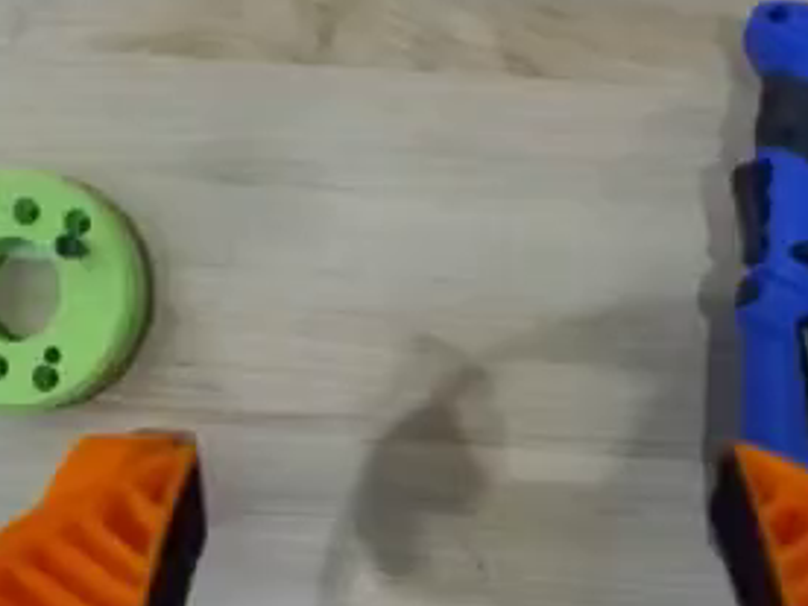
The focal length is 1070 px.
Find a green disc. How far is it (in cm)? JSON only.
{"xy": [10, 209], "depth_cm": 38.6}
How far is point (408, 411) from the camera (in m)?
0.401
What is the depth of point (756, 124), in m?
0.369
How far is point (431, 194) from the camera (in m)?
0.399
